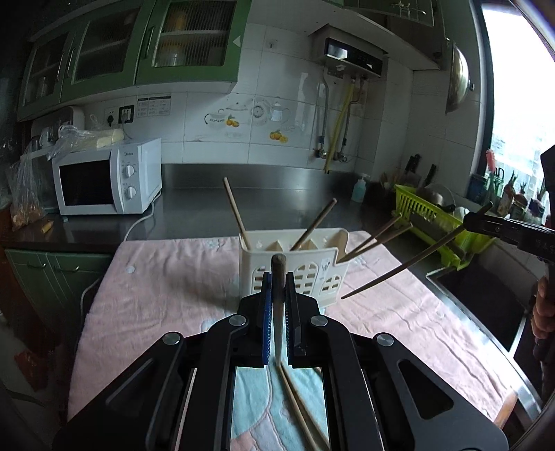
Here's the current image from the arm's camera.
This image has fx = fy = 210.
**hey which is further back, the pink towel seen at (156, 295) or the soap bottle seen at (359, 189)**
the soap bottle

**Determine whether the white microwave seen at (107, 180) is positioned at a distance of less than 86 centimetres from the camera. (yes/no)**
yes

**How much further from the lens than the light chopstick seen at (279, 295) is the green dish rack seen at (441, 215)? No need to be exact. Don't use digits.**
fifty-one centimetres

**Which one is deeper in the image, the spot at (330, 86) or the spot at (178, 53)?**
the spot at (330, 86)

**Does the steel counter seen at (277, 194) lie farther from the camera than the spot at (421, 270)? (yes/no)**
yes

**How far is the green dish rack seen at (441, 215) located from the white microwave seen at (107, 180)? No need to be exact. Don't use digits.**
one hundred nineteen centimetres

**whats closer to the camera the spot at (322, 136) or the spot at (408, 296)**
the spot at (408, 296)

